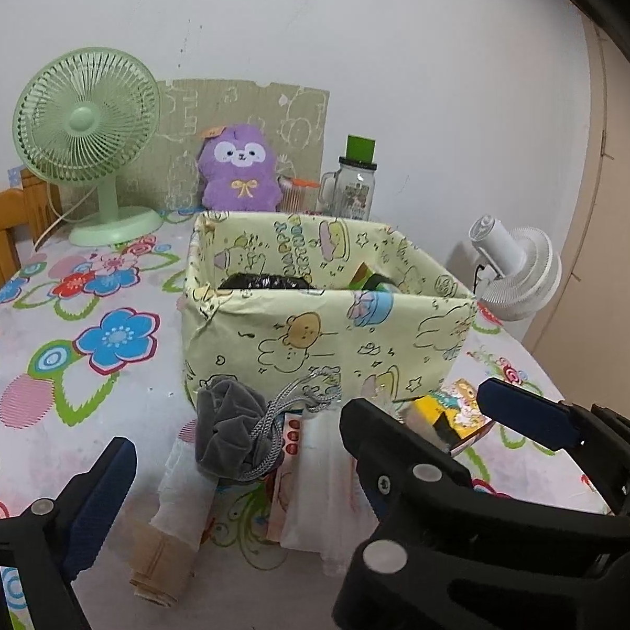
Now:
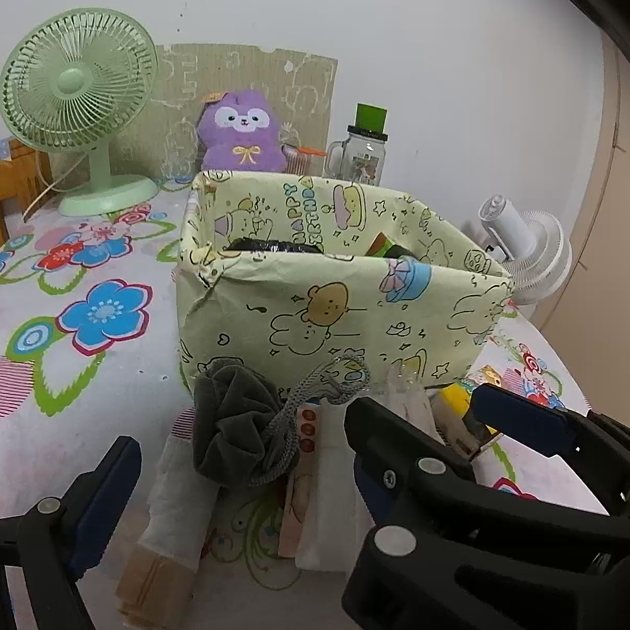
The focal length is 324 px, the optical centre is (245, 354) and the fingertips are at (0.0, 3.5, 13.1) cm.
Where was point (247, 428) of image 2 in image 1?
[238, 428]
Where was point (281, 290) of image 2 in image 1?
[265, 320]
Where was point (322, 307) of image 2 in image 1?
[299, 332]
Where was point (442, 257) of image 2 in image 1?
[416, 283]
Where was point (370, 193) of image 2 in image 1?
[353, 227]
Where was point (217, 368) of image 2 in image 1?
[215, 383]
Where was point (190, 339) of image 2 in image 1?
[193, 360]
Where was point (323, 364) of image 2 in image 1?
[305, 379]
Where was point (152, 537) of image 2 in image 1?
[161, 520]
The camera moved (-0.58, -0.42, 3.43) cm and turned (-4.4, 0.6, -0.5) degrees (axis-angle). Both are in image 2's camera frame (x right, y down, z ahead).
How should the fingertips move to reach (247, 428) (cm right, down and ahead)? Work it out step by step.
Same point in image 1: (238, 428)
Lens distortion: small
Without the rotation = (238, 428) rotated by (4.4, -0.6, 0.5) degrees = (234, 402)
Shift in y = 402 - 428 = -26 px
Pixels from centre = 402 - 354 = 48 px
Depth = (focal length × move down - pixels from centre × move ahead) / shift = (324 × (-0.42) - 48 × 3.43) / (-26) = (-136.08 - 164.64) / (-26) = -300.72 / (-26) = 11.6 cm
Right of the camera = (x - centre x) × depth / focal length = (247 - 245) × 11.6 / 324 = 0.1 cm
Down from the camera = (y - centre y) × depth / focal length = (428 - 354) × 11.6 / 324 = 2.6 cm
Offset = (right, down, depth) - fingertips = (0.1, 2.6, 11.6) - (0.0, 3.5, 13.1) = (0.1, -0.9, -1.5) cm
Would the fingertips close on that exact spot? maybe
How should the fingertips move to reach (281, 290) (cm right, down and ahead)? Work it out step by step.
Same point in image 1: (265, 320)
Lens distortion: small
Without the rotation = (265, 320) rotated by (4.4, -0.6, 0.5) degrees = (262, 295)
Shift in x = 262 - 281 = -19 px
Pixels from centre = 262 - 245 = 17 px
Depth = (focal length × move right - pixels from centre × move ahead) / shift = (324 × (-0.58) - 17 × 3.43) / (-19) = (-187.92 - 58.31) / (-19) = -246.23 / (-19) = 13.0 cm
Right of the camera = (x - centre x) × depth / focal length = (281 - 245) × 13.0 / 324 = 1.4 cm
Down from the camera = (y - centre y) × depth / focal length = (290 - 354) × 13.0 / 324 = -2.6 cm
Offset = (right, down, depth) - fingertips = (1.4, -2.6, 13.0) - (0.0, 3.5, 13.1) = (1.4, -6.1, -0.1) cm
Would the fingertips close on that exact spot? no
